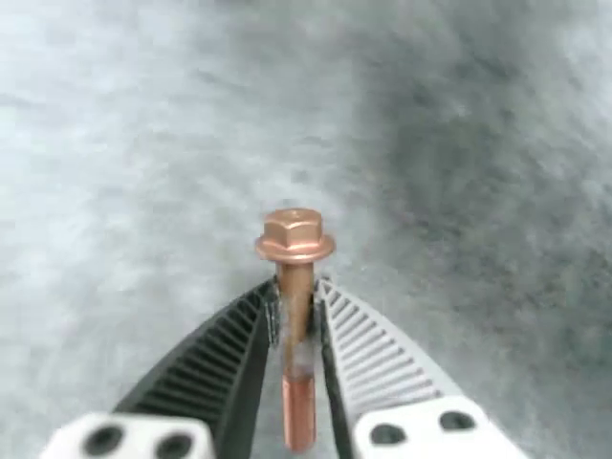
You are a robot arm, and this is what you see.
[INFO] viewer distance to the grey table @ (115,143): 205 millimeters
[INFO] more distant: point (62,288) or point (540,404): point (62,288)
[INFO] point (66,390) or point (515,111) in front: point (515,111)
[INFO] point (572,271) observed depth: 145 millimeters
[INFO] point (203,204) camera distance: 190 millimeters
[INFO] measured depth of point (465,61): 157 millimeters
